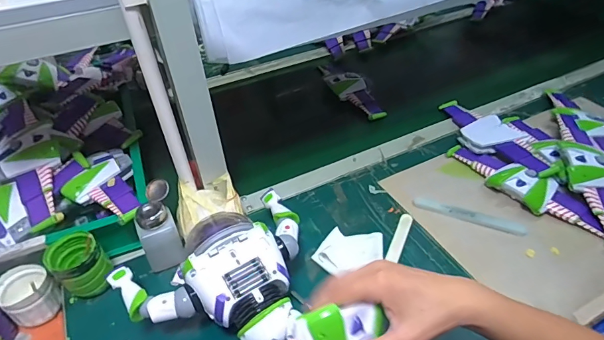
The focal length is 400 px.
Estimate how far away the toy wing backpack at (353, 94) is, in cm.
96.0
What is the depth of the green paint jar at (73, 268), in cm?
55.3
